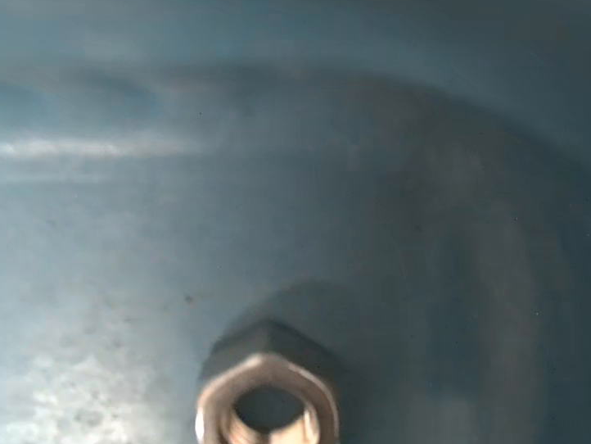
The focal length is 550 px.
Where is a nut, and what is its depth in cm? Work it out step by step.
Pixel: (273, 360)
Edges: (195, 419), (336, 395)
Span in pixels = √((336 - 195)² + (419 - 395)²) = 143 px
Real span ≈ 2.3 cm
Depth = focal length × real span / span in pixels = 550 × 2.3 / 143 = 8.8 cm
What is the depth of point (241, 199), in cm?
8.3
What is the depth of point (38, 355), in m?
0.09
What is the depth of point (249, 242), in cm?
8.5
